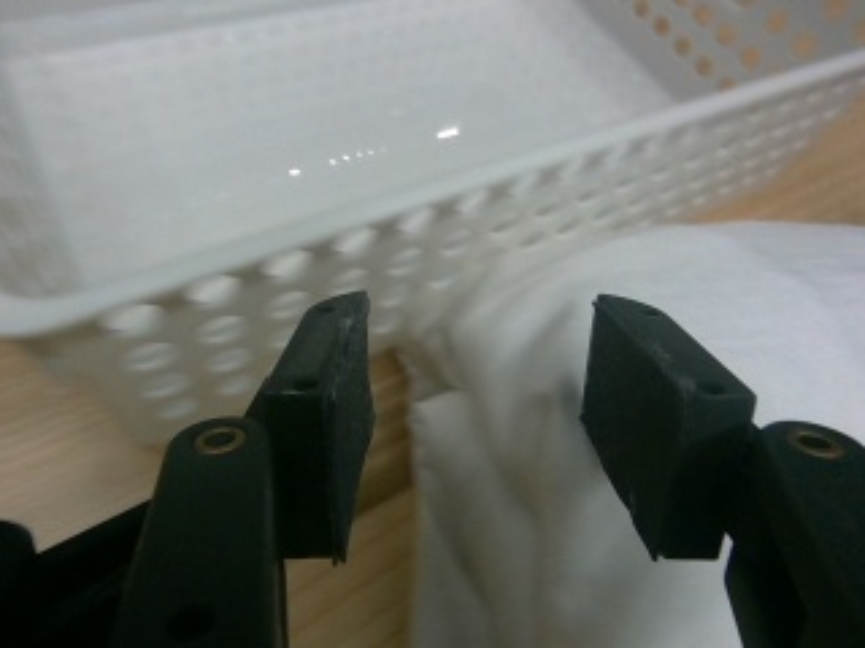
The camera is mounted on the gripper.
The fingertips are 6.7 cm off the tabletop.
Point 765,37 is 4.2 cm above the tabletop.
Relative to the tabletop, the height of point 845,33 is 6.2 cm.
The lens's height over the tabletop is 16.5 cm.
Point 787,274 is 3.0 cm above the tabletop.
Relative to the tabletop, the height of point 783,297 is 2.9 cm.
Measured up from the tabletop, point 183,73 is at 0.0 cm.
